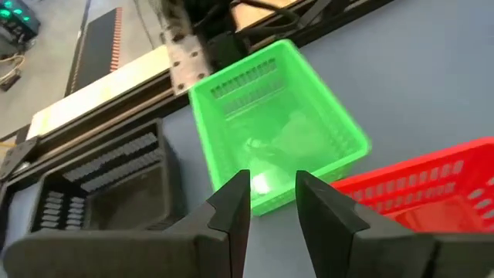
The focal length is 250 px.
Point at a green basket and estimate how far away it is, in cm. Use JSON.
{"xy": [276, 127], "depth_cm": 27.1}
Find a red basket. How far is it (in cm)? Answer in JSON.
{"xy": [431, 191], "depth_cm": 17.8}
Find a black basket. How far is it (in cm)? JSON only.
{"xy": [112, 190], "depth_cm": 29.9}
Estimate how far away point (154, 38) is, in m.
2.24
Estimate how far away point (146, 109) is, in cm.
33.9
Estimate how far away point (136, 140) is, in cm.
27.0
